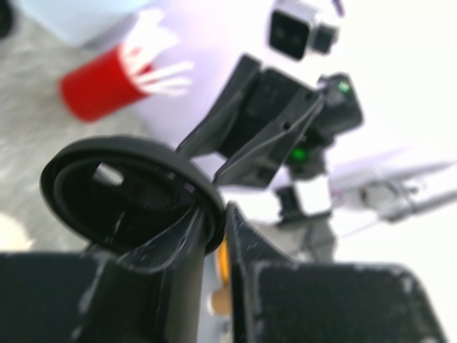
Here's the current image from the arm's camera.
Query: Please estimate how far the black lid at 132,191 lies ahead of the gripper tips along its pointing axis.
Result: Roughly 1.0 centimetres.
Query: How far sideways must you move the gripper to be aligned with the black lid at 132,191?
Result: Should be 4.8 centimetres to the left.
